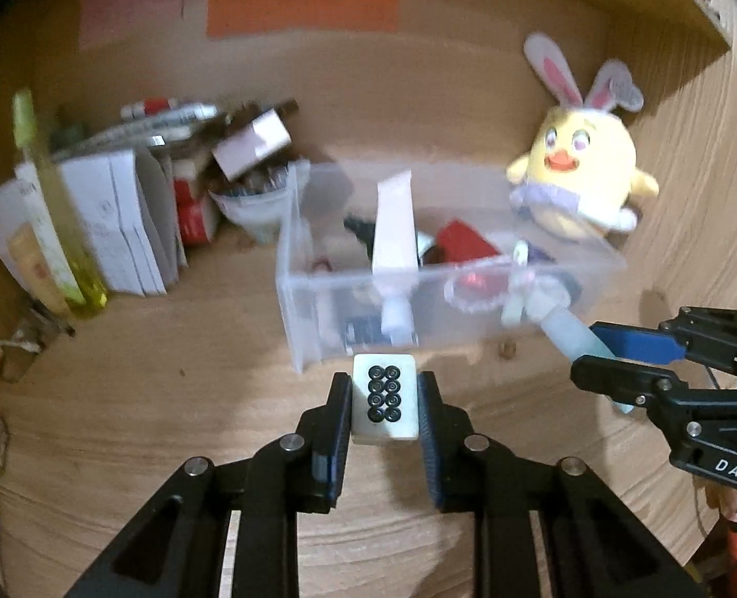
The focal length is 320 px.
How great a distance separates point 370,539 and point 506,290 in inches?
6.53

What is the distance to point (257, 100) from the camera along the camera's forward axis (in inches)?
11.50

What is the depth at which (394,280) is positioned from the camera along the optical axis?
6.44 inches

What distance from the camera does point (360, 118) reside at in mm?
335

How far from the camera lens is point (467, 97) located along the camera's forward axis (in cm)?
33.1

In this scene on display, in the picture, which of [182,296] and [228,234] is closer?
[182,296]

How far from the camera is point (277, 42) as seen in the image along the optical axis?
0.251 metres

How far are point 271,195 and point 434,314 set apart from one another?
185 millimetres

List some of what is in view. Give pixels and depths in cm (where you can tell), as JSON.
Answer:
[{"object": "white tube", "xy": [395, 225], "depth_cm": 24.5}, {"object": "clear plastic box", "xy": [302, 282]}, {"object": "white mahjong tile", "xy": [384, 397], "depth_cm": 11.6}, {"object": "green bottle", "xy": [57, 215]}]

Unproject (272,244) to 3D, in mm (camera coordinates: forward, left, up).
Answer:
(308, 97, 54)

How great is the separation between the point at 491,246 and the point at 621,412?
191 mm

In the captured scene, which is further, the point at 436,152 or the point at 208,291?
the point at 436,152

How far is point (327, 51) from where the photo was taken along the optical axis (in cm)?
27.1

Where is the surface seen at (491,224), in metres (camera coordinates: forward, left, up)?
(0.343, -0.141, 0.086)

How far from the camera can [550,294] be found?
0.664ft

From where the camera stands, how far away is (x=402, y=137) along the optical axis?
360 mm

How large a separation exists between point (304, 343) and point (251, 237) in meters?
0.174

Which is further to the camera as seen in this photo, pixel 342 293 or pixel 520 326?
pixel 520 326
